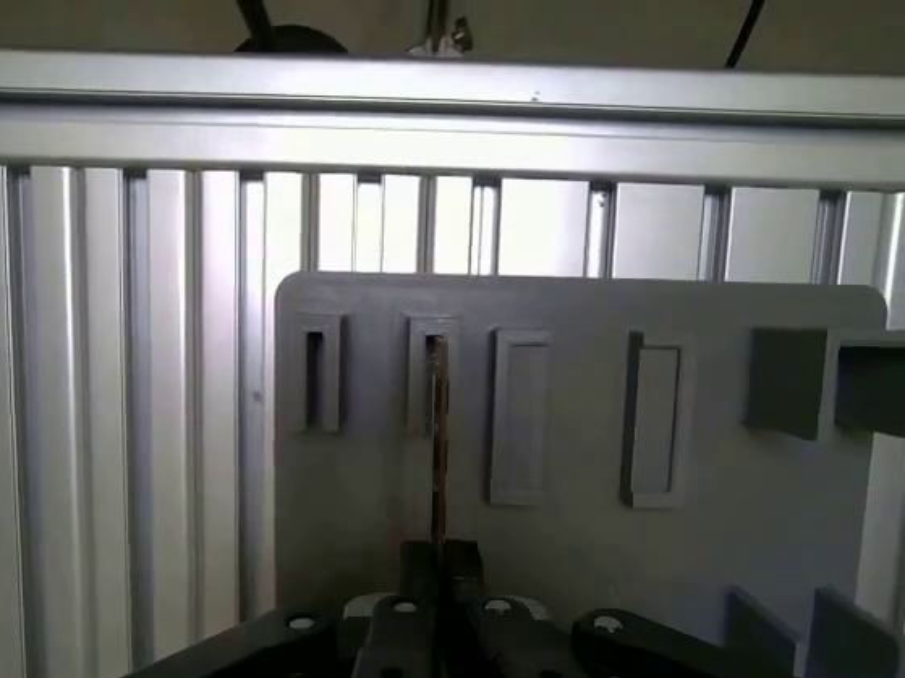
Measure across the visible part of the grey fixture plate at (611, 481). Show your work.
Real size: about 20.6 cm
Edge pixels: (275, 448), (866, 466)
Size in pixels = sqrt((866 - 275)^2 + (466 - 448)^2) = 591 px
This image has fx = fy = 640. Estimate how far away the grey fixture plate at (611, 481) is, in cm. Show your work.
Depth = focal length * real size / size in pixels = 640 * 20.6 / 591 = 22.3 cm
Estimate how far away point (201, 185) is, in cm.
21.6
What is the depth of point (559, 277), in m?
0.217
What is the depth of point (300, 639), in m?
0.105
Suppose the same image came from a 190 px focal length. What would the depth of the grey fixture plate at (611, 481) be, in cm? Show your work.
Depth = focal length * real size / size in pixels = 190 * 20.6 / 591 = 6.6 cm
